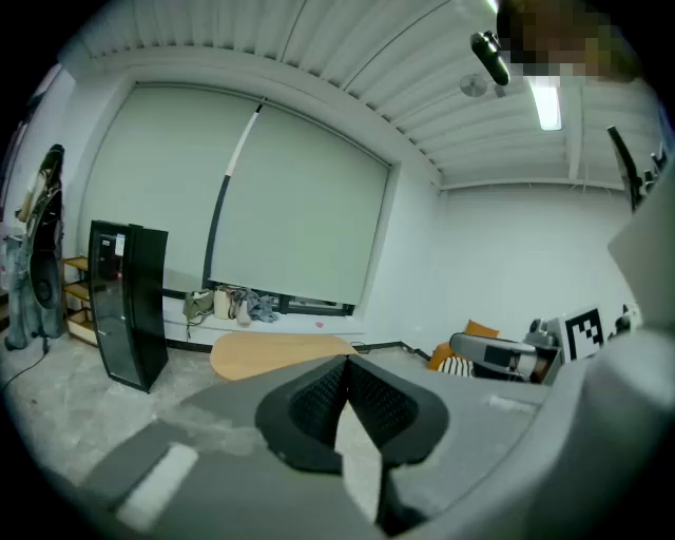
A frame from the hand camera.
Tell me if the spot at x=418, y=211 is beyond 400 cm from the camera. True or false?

False.

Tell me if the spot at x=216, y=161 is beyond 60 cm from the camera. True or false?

True.

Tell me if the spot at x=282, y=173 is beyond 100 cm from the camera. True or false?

True.

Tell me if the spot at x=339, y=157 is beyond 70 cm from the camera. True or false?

True.

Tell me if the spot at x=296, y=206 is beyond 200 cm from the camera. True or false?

False.

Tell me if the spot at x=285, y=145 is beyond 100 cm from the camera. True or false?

True.

